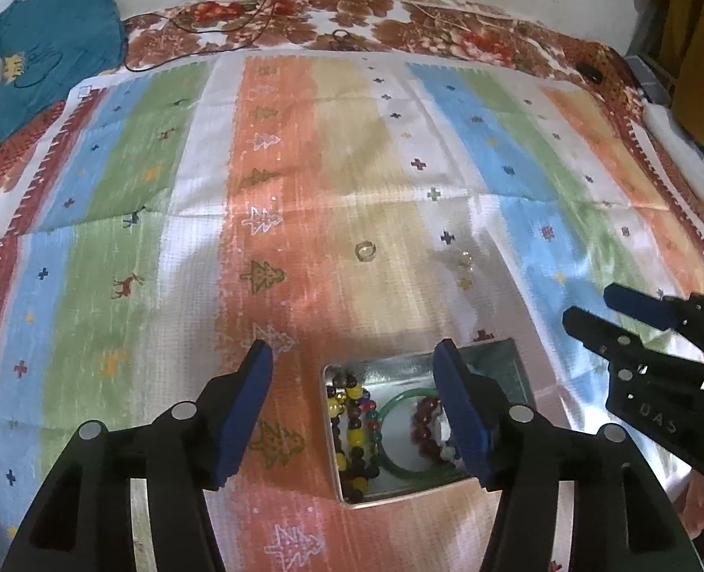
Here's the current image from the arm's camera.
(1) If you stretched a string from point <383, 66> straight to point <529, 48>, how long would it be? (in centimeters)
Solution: 49.6 centimeters
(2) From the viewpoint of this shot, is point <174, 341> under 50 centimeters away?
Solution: yes
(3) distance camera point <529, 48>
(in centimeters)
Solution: 66.5 centimeters
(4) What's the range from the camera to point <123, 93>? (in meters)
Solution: 0.451 meters
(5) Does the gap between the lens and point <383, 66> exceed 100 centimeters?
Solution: no
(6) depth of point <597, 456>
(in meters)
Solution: 0.059 meters
